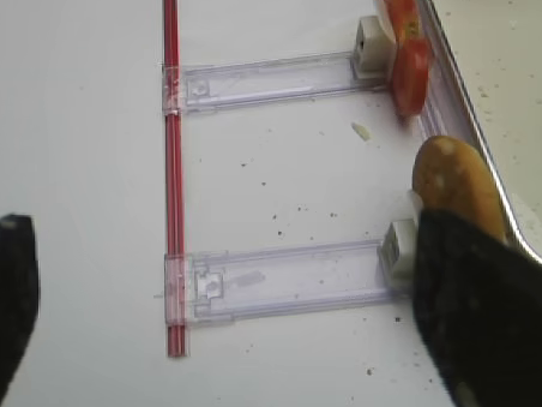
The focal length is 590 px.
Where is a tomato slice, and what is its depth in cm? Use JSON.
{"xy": [410, 66], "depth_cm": 33.5}
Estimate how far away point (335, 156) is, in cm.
36.9
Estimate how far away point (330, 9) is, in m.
0.436
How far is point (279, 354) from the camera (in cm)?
30.9
